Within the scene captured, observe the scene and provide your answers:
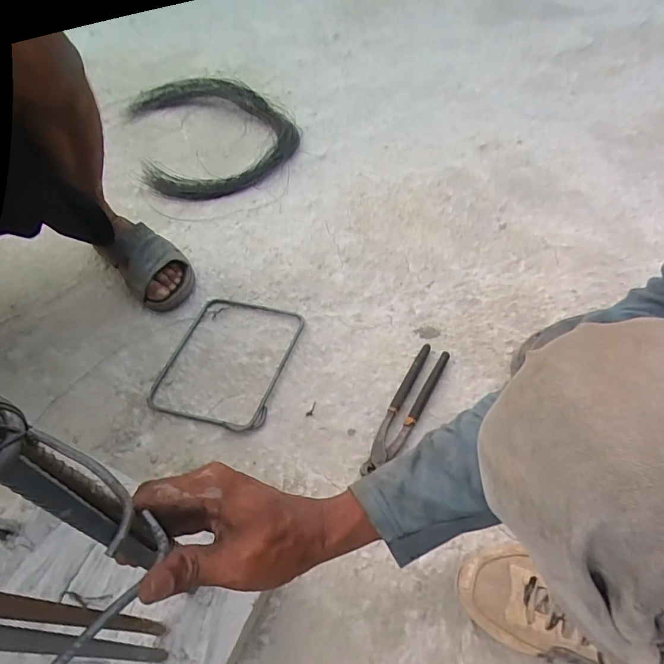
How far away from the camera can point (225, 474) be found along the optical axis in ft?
1.03

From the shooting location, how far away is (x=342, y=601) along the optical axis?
49.3 cm

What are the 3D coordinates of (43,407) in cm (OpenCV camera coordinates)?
(-40.5, 10.5, 63.5)

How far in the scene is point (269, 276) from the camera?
807 mm

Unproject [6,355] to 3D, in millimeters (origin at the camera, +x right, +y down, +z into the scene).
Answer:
(-508, 37, 707)

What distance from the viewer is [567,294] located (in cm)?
75.7

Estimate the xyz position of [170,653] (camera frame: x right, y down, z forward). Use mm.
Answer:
(-148, 294, 414)

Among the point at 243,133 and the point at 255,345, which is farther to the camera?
the point at 243,133

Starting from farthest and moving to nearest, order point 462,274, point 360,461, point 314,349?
point 462,274 > point 314,349 > point 360,461

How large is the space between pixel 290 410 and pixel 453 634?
0.32 m

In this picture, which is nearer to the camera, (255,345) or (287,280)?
(255,345)

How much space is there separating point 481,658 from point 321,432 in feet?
0.97

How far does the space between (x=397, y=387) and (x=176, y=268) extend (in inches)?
16.74

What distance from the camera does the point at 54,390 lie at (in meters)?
0.66

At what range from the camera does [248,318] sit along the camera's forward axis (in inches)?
29.12

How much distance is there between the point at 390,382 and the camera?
66.3 centimetres

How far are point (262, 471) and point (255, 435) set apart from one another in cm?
5.4

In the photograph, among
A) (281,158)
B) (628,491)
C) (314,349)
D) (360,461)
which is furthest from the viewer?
(281,158)

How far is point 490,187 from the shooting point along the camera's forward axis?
0.92 metres

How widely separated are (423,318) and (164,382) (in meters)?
0.41

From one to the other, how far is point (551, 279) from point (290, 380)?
0.48 m

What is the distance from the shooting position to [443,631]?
47.6 cm
